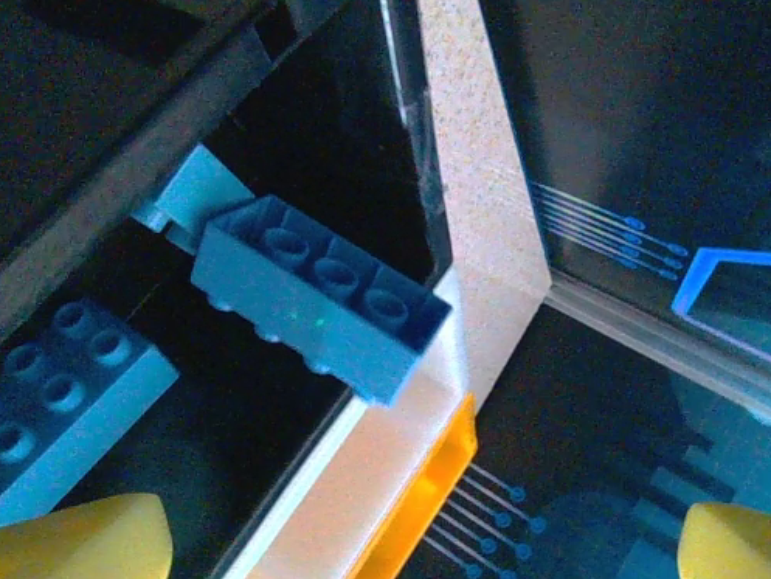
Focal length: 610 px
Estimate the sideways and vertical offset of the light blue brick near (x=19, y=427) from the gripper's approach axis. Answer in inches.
4.0 inches left and 0.9 inches down.
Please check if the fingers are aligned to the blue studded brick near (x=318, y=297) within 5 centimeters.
Yep.
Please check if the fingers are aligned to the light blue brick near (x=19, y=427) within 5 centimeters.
Nope.
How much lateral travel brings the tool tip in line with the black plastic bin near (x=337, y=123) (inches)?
0.9 inches left.
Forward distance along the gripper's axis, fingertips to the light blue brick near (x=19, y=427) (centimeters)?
Roughly 5.1 centimeters.
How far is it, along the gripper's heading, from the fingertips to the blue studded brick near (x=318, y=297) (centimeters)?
Roughly 6.9 centimeters.
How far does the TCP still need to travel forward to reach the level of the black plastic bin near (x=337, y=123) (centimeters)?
Roughly 8.8 centimeters.
